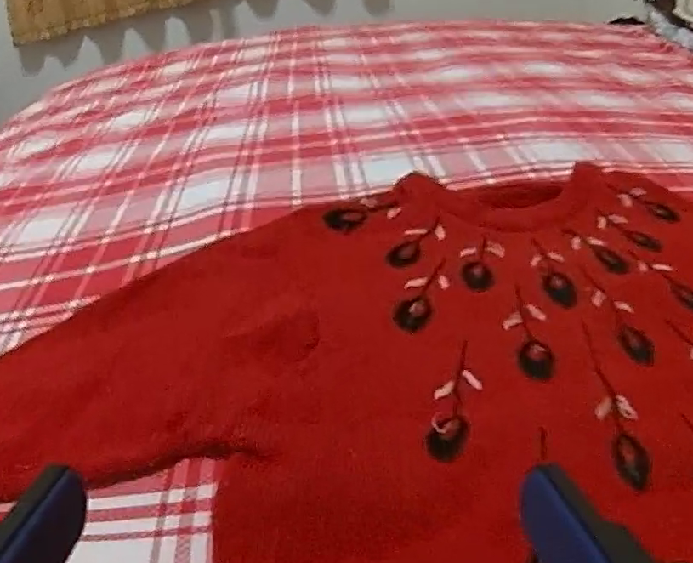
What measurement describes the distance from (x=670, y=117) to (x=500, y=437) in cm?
54.1

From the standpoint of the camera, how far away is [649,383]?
0.22 m

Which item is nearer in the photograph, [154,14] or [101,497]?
[101,497]

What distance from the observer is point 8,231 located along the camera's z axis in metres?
0.41

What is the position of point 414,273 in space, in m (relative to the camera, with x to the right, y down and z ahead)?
(0.040, -0.005, 0.307)

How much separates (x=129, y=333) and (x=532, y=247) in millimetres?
253

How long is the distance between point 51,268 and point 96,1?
1794 millimetres

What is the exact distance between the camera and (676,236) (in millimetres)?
311

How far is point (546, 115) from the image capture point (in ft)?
1.74

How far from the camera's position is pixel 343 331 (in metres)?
0.27

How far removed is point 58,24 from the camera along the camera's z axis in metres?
1.64

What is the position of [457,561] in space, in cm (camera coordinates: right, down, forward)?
(4.1, 9.8, 16.3)

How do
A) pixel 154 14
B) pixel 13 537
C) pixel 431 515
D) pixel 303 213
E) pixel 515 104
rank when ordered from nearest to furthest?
pixel 13 537 < pixel 431 515 < pixel 303 213 < pixel 515 104 < pixel 154 14

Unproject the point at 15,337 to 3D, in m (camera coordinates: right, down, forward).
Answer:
(-0.221, 0.035, 0.297)

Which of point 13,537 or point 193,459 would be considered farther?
point 193,459

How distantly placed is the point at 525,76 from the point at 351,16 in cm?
138.0

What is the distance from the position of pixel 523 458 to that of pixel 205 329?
177 millimetres

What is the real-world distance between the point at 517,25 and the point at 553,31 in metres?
0.10

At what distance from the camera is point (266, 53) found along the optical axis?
923mm

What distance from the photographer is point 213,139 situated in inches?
21.00

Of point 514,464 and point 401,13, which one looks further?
point 401,13

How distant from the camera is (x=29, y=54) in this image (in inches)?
68.20

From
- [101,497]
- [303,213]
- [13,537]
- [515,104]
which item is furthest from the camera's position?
[515,104]
